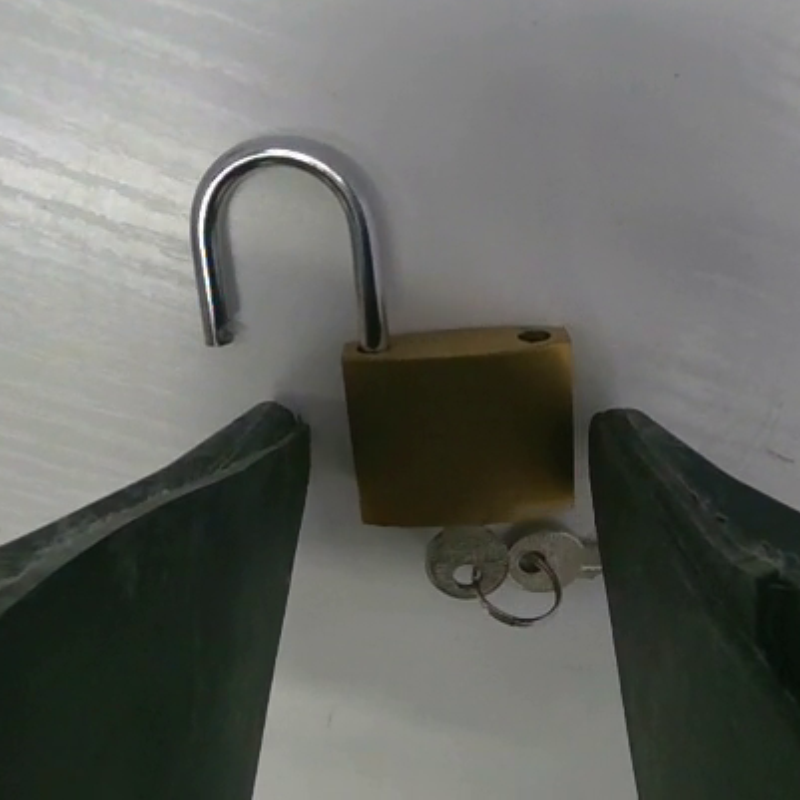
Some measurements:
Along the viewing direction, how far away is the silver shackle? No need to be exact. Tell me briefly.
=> 133 mm or so.
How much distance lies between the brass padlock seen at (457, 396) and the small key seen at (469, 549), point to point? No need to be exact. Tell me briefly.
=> Somewhere around 34 mm.
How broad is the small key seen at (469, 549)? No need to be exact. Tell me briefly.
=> I'd estimate 15 mm.
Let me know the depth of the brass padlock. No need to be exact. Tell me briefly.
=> Roughly 141 mm from the viewpoint.
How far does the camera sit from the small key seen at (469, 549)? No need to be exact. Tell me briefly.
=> I'd estimate 158 mm.
